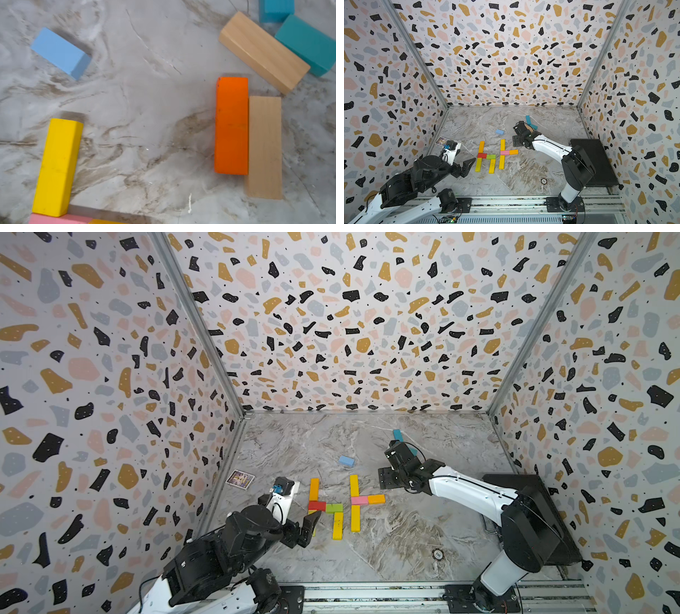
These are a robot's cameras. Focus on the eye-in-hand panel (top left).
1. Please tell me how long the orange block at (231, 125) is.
9 cm
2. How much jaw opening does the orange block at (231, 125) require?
3 cm
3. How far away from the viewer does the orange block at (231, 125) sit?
18 cm
